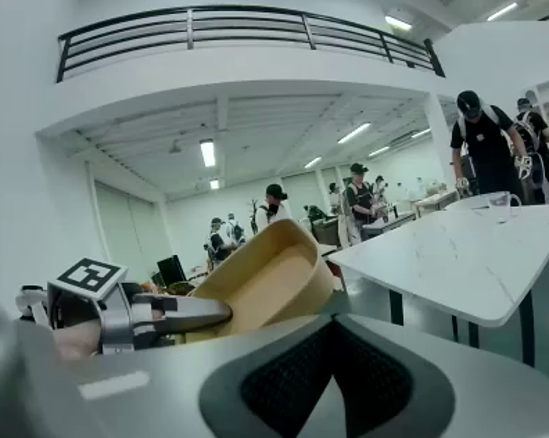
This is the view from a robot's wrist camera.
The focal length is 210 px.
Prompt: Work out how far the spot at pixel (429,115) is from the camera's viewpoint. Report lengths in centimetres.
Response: Maybe 299.4 centimetres.

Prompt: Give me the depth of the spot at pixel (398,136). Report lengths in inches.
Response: I'd estimate 190.7 inches.

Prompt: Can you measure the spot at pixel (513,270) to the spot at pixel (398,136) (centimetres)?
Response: Roughly 592.9 centimetres in a straight line.

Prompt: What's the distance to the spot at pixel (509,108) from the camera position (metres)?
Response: That's 1.938 metres.

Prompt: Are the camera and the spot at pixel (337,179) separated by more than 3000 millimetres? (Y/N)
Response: Y

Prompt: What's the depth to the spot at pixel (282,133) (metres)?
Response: I'd say 4.578 metres.

